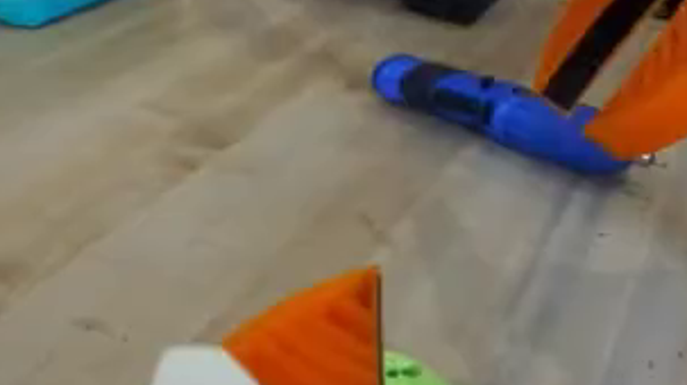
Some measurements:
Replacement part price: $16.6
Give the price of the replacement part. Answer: $16.6
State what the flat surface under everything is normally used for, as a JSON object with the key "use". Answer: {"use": "supporting things placed on it"}
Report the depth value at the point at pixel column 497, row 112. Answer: 61 cm
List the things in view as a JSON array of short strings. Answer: ["blue rounded cylindrical object with a dark band", "orange gripper fingers", "teal object", "black object", "white object", "light green object", "wooden surface"]
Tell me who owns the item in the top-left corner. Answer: I can't tell from the photo who owns it.
